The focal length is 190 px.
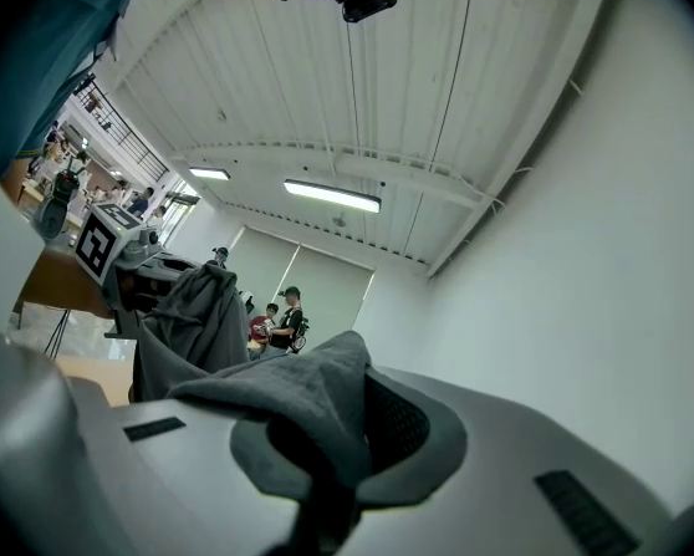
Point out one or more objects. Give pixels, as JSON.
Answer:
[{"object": "cloth", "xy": [300, 397]}]

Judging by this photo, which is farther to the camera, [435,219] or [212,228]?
[212,228]

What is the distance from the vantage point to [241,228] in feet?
12.44

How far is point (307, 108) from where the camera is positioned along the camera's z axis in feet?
4.38

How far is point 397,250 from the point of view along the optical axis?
309.4 cm

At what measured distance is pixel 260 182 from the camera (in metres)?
2.73

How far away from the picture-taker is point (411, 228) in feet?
7.81

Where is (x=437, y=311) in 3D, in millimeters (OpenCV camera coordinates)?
(1205, 454, 2343)

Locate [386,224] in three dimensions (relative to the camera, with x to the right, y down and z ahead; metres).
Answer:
(0.546, -0.753, 2.548)

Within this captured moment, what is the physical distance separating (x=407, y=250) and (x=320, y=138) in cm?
204.8

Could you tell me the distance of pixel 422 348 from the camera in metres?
2.44

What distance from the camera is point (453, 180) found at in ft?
4.62

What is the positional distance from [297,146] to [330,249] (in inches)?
73.24

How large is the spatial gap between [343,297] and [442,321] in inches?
65.91

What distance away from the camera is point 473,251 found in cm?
168.3

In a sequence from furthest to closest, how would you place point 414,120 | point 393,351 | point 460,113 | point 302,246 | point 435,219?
point 302,246 > point 393,351 > point 435,219 > point 414,120 > point 460,113

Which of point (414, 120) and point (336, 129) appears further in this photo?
point (336, 129)

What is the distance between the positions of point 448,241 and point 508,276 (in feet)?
4.57
